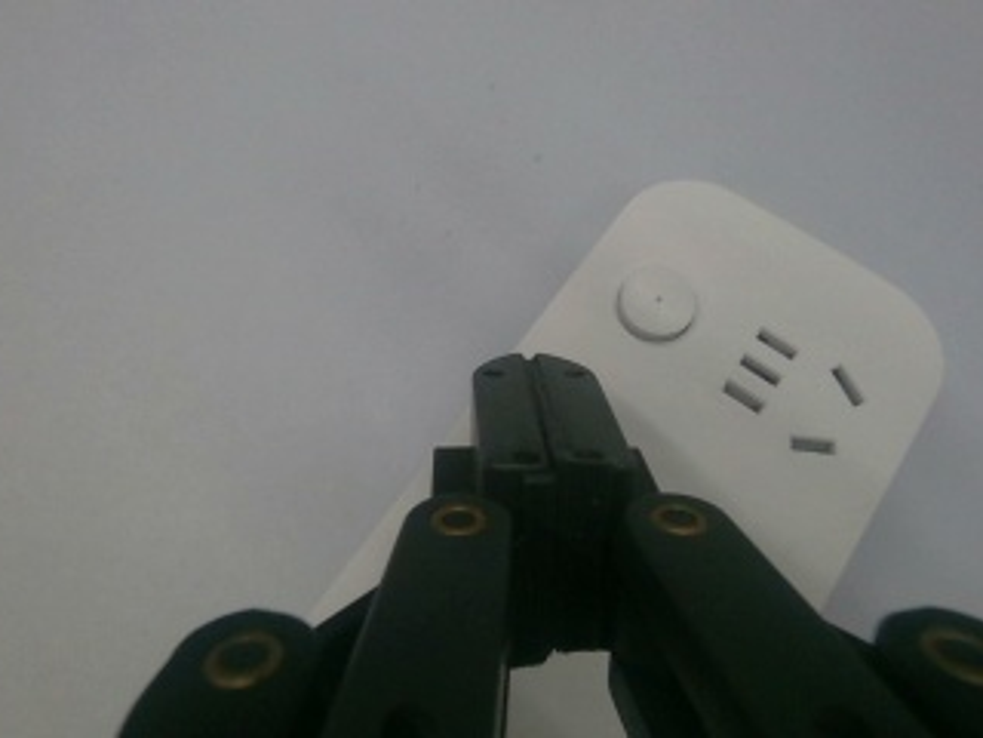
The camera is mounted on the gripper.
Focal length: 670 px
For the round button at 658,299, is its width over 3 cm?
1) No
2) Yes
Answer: 1) No
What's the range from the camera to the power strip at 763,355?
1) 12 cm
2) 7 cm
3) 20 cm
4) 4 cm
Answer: 1) 12 cm
